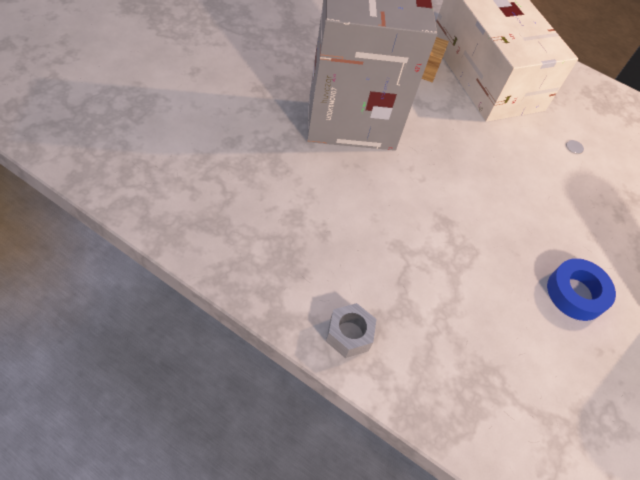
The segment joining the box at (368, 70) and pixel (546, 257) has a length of 0.260 m.
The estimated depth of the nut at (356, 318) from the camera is 0.487 m.
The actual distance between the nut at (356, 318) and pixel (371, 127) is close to 0.215 m.
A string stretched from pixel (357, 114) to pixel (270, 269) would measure 0.187 m.
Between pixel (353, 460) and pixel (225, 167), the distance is 0.791 m.
